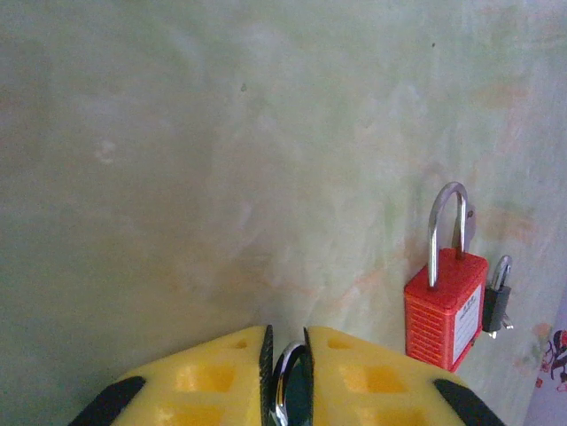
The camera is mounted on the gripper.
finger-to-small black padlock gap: 18.9cm
